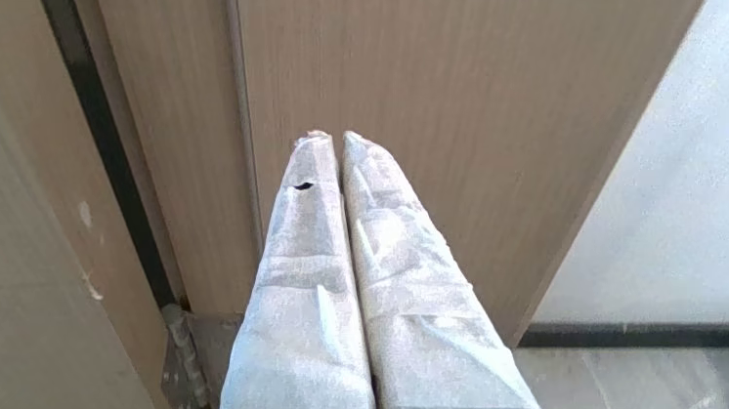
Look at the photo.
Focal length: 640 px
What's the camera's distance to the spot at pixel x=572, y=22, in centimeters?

27.9 cm

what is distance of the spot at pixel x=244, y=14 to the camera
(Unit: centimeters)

26.1 cm

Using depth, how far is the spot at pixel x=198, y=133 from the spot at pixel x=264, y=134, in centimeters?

4.2 cm

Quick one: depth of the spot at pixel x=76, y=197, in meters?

0.295 m

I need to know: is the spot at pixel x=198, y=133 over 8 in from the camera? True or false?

True

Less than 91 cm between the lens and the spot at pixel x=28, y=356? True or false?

True

